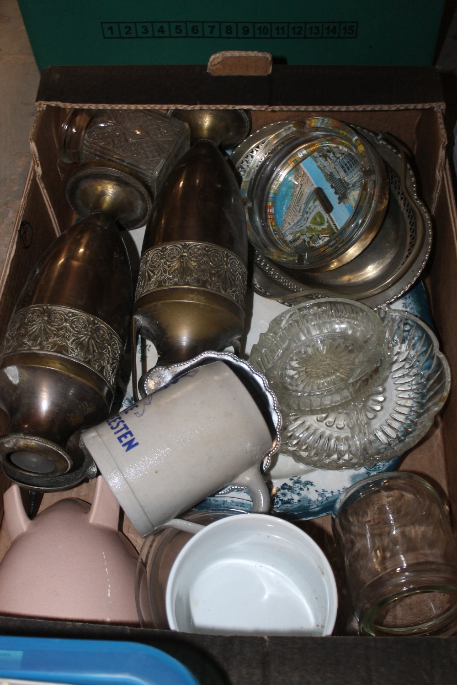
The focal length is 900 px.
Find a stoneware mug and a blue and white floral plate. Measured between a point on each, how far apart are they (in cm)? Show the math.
Stoneware mug: pixel (188, 439), depth ≈ 69.8 cm
Blue and white floral plate: pixel (298, 489), depth ≈ 83.2 cm
Gap across the image ≈ 11.2 cm
Depth gap = 83.2 - 69.8 = 13.4 cm
Distance = √(gap across the image² + depth gap²) = √(11.2² + 13.4²) = 17.5 cm
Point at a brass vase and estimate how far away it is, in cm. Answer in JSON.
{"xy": [194, 252], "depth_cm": 76.0}
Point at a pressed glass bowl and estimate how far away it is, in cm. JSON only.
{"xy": [377, 408], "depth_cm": 83.5}
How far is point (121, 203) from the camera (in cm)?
84.7
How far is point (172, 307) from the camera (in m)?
0.752
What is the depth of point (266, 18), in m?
1.111
